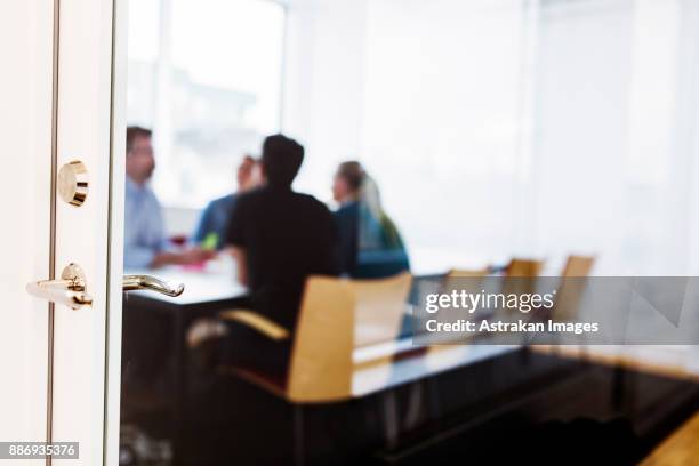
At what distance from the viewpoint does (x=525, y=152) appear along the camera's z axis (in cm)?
233

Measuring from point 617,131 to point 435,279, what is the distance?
0.60m

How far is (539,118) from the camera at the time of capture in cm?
216

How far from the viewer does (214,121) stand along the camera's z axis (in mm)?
3039

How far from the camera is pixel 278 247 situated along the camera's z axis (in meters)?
2.50

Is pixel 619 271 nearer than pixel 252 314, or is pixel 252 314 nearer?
pixel 619 271

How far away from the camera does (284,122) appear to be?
222 centimetres

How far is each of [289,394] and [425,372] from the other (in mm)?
558

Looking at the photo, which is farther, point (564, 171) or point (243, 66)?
point (243, 66)

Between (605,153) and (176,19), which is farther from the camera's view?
(176,19)

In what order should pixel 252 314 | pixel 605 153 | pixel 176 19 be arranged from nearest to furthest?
pixel 605 153, pixel 176 19, pixel 252 314

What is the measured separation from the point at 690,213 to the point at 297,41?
155 cm

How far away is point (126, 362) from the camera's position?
40.3 inches

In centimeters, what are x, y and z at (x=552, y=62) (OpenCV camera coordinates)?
(67, -56, 208)

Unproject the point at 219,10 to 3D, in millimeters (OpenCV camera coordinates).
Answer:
(-472, -809, 2307)

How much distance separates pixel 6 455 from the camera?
1.02 metres

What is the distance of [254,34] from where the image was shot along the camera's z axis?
2.31 m

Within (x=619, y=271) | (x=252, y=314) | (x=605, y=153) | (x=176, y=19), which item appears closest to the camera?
(x=619, y=271)

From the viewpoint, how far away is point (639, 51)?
1422mm

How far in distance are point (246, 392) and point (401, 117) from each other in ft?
4.42

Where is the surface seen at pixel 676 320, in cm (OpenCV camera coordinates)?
(47, 13, 91)

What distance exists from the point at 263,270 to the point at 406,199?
0.65 m

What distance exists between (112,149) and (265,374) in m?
1.76
